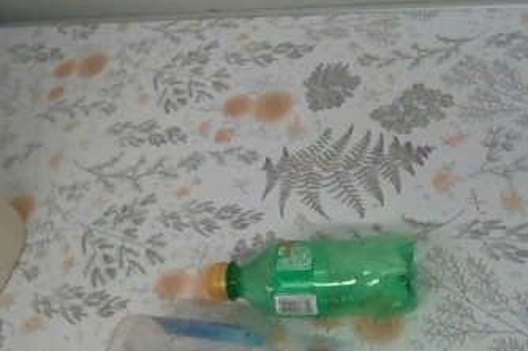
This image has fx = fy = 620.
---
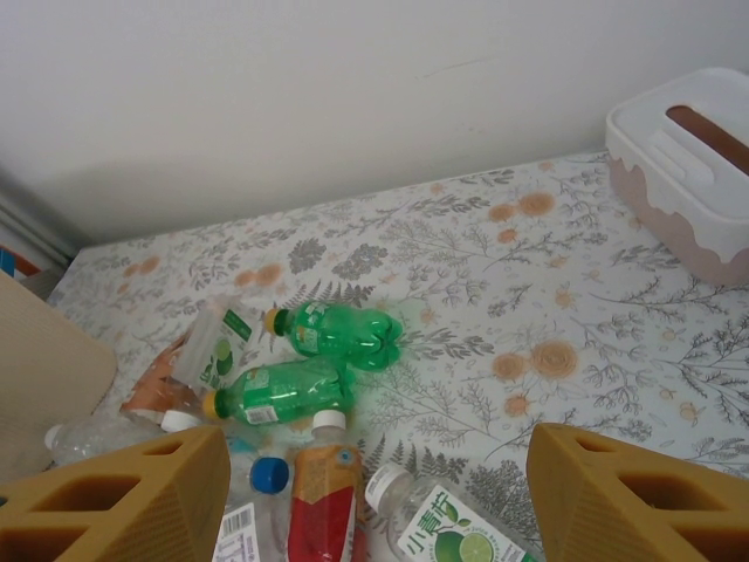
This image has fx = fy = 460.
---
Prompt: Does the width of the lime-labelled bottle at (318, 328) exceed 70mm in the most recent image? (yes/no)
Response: No

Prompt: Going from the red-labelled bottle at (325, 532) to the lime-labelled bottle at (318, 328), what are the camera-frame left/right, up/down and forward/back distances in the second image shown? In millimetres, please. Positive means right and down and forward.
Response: [-20, -140, 123]

